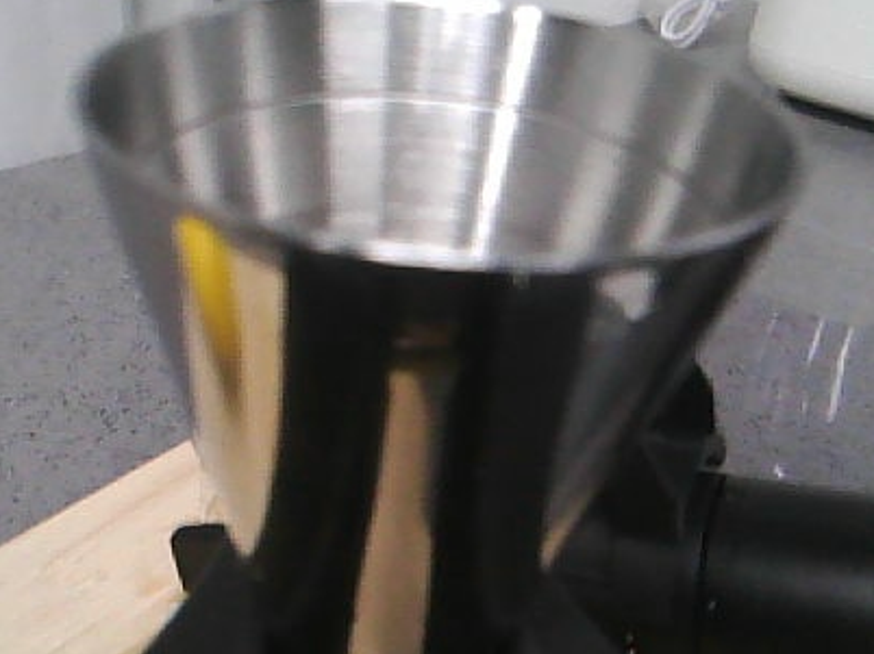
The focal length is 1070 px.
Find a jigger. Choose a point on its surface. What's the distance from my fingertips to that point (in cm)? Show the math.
Where the fingertips would meet: pixel (375, 584), depth ≈ 11.6 cm
Jigger: pixel (438, 231), depth ≈ 10.7 cm
Ahead = object depth − fingertip depth = 10.7 − 11.6 = -0.9 cm
Right of the fingertips ≈ 0.6 cm
Down from the fingertips ≈ -3.8 cm
Distance = √(ahead² + right² + down²) = √((-0.9)² + 0.6² + (-3.8)²) = 4.0 cm
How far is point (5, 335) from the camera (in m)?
0.490
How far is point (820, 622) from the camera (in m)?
0.226
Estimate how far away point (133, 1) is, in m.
0.678
